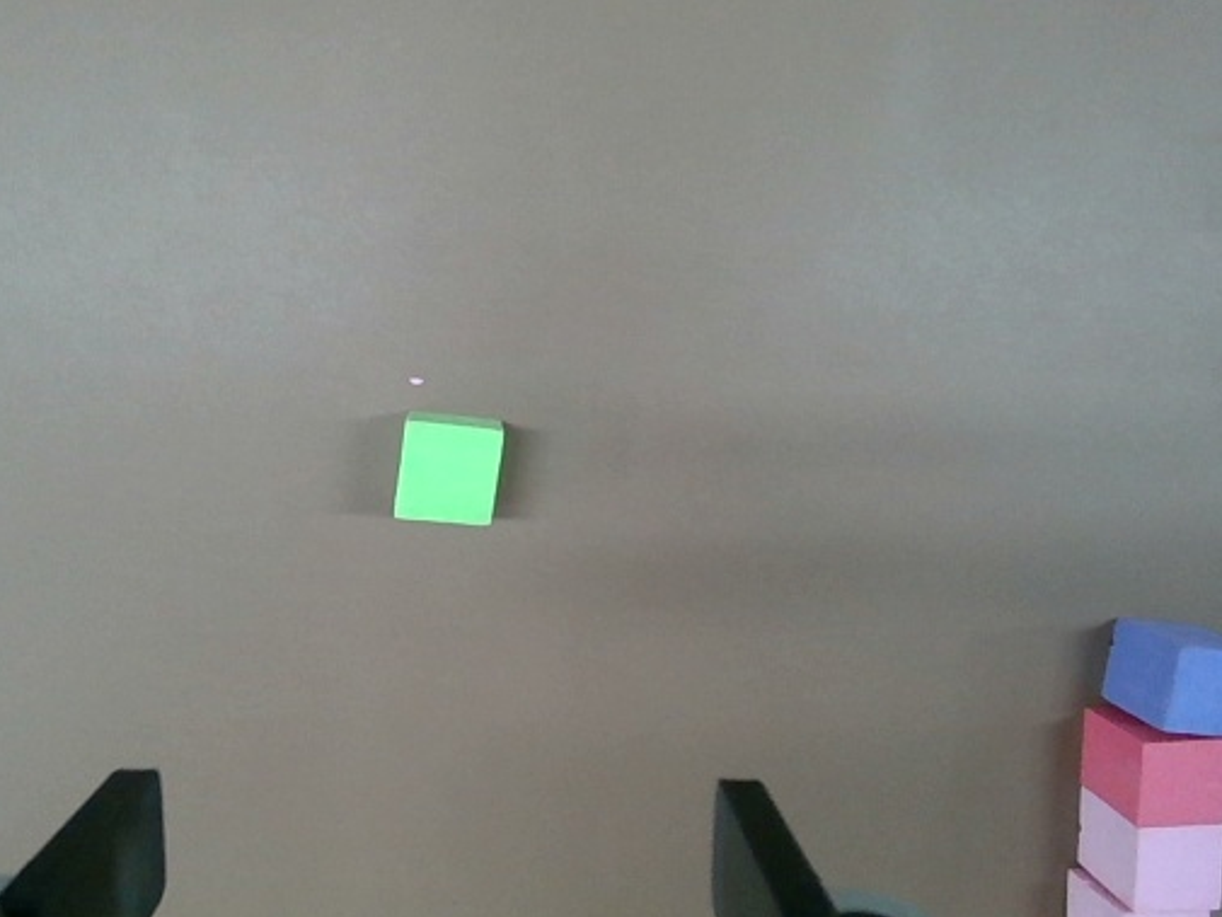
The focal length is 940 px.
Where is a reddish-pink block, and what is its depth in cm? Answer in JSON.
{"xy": [1160, 777], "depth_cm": 61.2}
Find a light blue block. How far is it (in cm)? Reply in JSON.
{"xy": [1182, 678], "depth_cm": 60.1}
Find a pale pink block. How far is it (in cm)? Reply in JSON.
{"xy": [1165, 867], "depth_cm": 62.1}
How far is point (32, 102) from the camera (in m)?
0.582
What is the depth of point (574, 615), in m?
0.641
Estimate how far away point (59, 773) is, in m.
0.647
